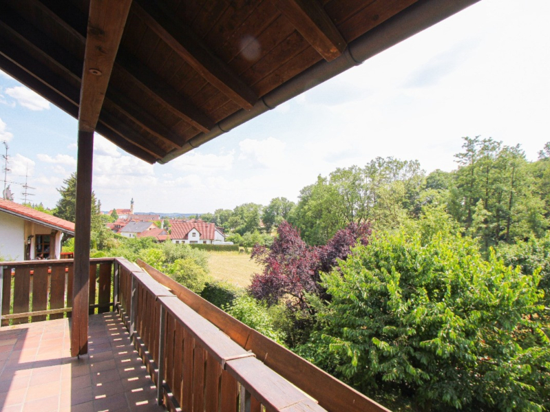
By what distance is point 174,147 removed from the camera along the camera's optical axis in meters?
3.04

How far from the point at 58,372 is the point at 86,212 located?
4.68 feet

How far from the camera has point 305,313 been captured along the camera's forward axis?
8.89 meters

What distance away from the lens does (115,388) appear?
2.20 meters

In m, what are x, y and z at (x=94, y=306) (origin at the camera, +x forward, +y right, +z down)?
(3.95, -2.60, 1.45)

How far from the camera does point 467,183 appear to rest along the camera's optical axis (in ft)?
67.3

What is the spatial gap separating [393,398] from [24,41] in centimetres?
817

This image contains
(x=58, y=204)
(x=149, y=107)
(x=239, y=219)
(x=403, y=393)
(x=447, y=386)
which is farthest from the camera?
(x=239, y=219)

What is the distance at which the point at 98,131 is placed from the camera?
3403 mm

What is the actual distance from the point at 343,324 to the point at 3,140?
959 inches

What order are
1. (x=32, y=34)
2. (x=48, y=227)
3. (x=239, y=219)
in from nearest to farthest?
(x=32, y=34) → (x=48, y=227) → (x=239, y=219)

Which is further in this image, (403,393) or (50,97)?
(403,393)

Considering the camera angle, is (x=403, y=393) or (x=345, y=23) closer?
(x=345, y=23)

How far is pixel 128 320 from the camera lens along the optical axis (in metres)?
3.26

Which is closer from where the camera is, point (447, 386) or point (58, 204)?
point (447, 386)

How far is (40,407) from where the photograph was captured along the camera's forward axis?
1.96 meters

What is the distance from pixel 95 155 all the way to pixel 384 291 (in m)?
5.94

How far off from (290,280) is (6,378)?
7439 mm

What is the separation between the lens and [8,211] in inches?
307

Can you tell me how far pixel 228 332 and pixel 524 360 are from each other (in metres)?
6.31

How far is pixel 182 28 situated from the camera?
1472 millimetres

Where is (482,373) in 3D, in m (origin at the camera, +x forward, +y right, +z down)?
(5.56, 4.03, 3.26)

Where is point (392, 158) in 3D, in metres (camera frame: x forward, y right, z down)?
(24.70, 10.25, -4.12)
